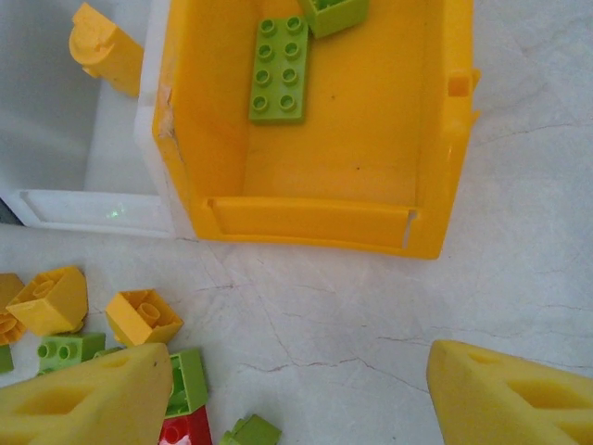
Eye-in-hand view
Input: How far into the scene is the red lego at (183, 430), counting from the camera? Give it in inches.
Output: 7.6 inches
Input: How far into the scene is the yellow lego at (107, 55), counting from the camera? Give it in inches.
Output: 8.1 inches
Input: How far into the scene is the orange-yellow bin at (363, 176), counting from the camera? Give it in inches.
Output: 8.0 inches
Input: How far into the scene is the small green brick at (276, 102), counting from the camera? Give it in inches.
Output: 8.2 inches
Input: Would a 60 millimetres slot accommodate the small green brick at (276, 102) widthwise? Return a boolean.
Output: true
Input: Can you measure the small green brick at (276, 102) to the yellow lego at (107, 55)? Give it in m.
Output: 0.100 metres
